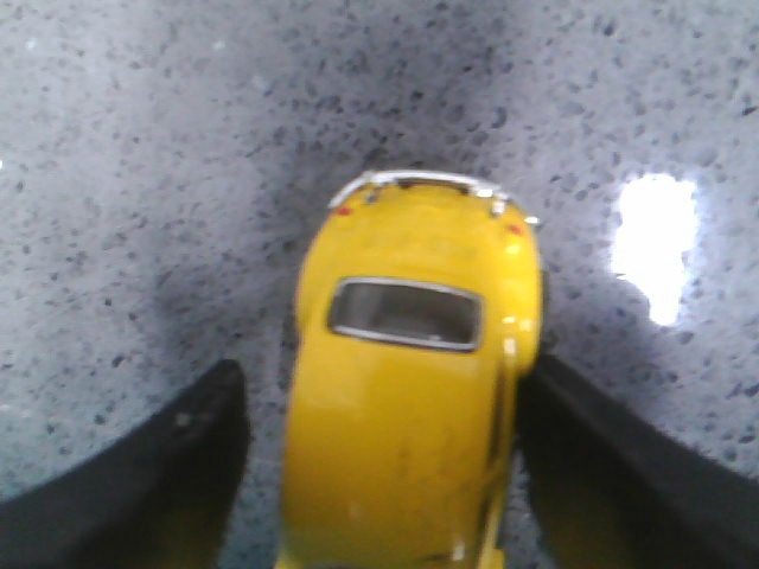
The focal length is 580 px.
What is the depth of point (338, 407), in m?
0.09
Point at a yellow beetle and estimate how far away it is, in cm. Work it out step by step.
Pixel: (418, 311)
Edges: (296, 365), (515, 382)
Size in the image = √((515 - 296)² + (382 - 365)²) = 220 px
Physical size ≈ 3.5 cm
Distance from the camera = focal length × physical size / size in the image = 580 × 3.5 / 220 = 9.2 cm
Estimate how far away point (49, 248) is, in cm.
14.0
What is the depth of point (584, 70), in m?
0.11
